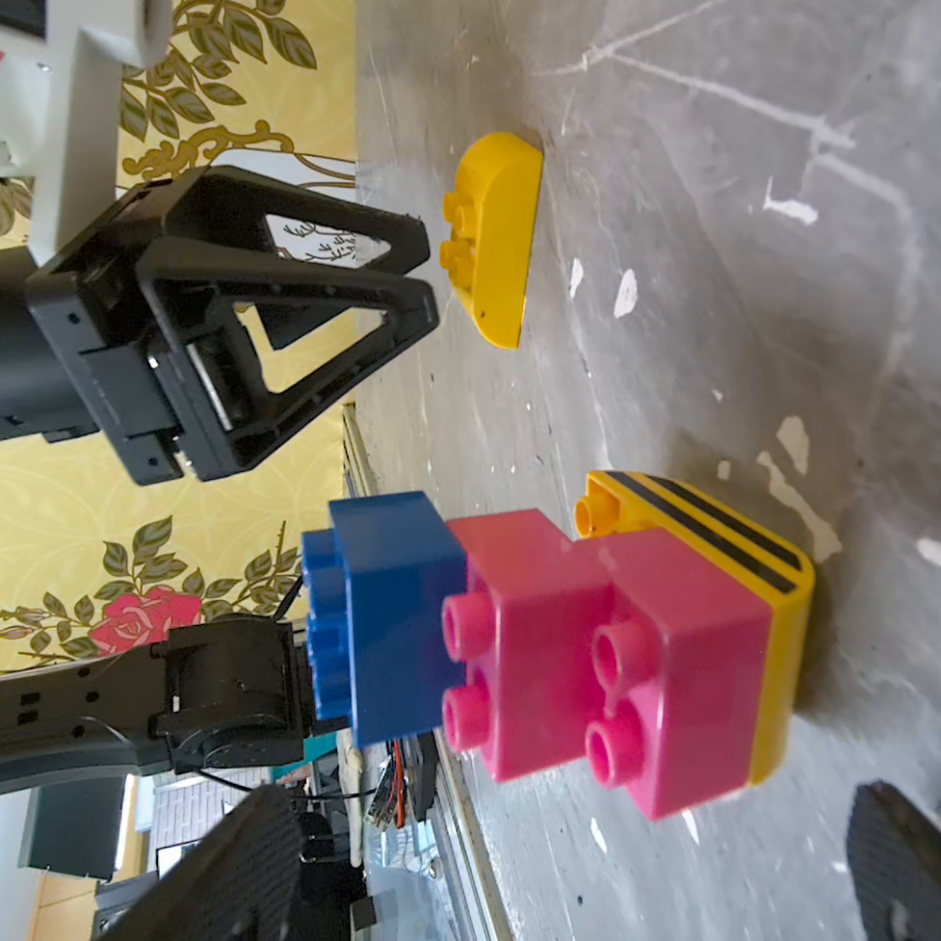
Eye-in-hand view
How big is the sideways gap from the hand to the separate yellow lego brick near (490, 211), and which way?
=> Left: 2.4cm
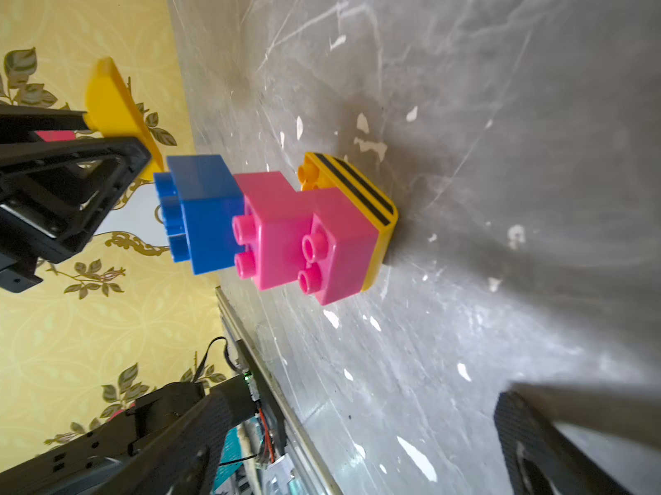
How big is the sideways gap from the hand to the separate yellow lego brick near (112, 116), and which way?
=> Left: 14.0cm
